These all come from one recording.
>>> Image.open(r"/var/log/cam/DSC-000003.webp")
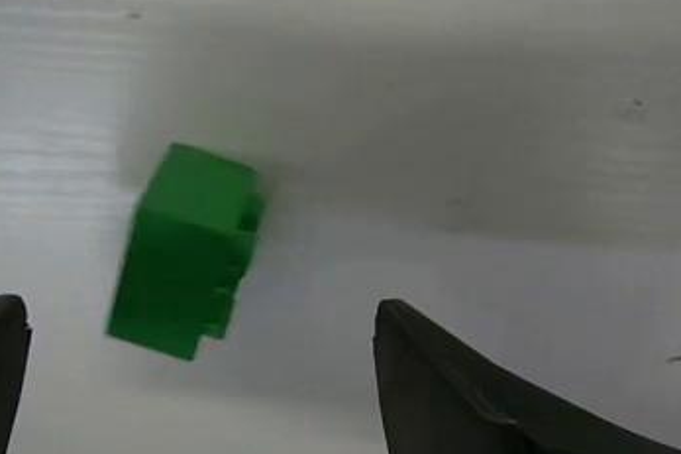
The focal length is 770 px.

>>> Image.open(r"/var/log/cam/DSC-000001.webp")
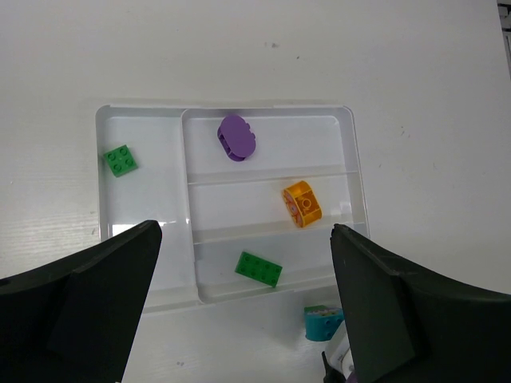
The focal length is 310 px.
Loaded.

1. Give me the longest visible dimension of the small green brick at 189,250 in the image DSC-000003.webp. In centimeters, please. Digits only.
4.3
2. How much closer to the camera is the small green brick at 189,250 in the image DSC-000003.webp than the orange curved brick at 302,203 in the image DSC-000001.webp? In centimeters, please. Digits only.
30.4
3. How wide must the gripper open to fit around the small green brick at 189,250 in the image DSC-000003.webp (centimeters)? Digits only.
2.4
